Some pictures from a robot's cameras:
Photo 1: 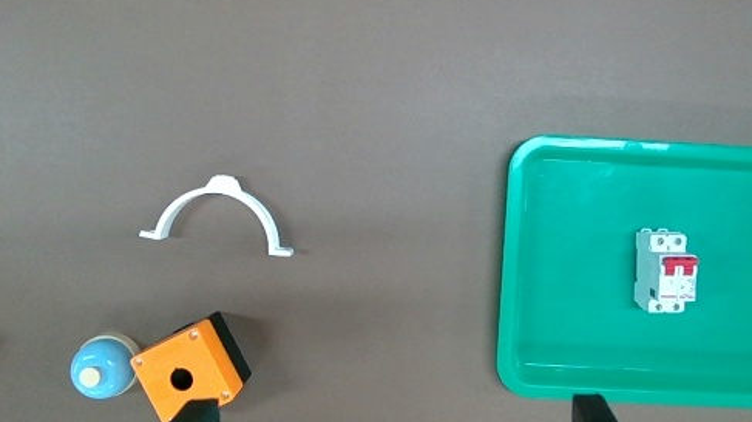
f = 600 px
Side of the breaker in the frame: right.
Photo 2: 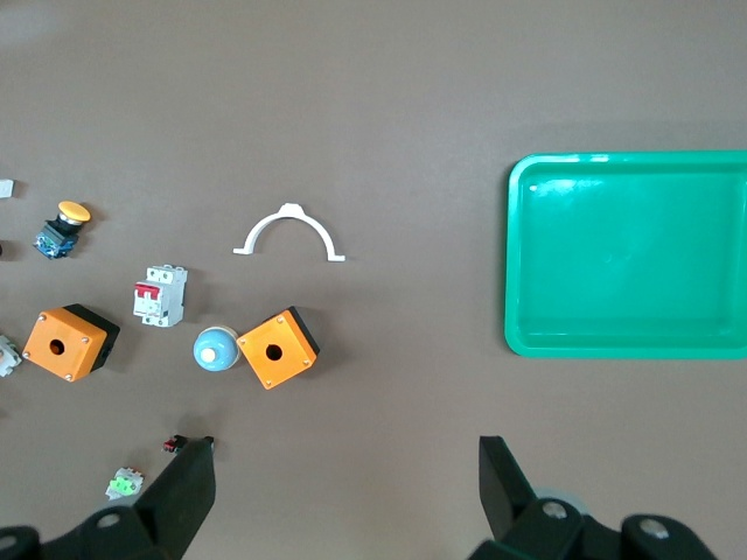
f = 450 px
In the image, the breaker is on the left.
